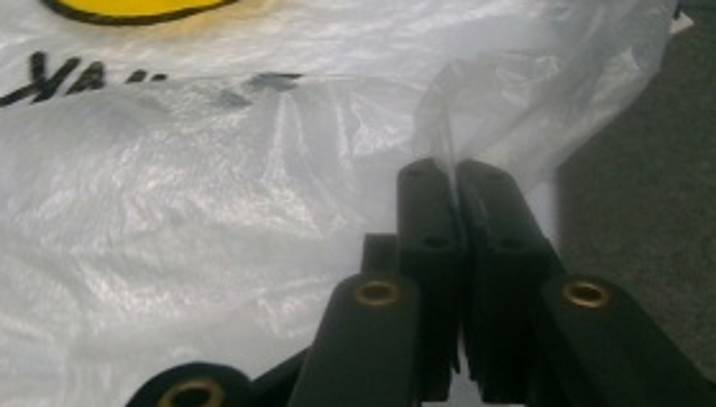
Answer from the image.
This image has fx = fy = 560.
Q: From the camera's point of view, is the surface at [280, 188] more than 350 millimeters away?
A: no
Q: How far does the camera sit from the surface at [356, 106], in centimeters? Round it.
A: 16 centimeters
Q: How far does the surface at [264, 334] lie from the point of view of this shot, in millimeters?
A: 122 millimeters
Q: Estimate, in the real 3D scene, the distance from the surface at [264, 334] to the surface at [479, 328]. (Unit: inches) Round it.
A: 2 inches
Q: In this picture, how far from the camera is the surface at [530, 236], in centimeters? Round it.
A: 8 centimeters
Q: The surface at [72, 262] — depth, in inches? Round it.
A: 6 inches
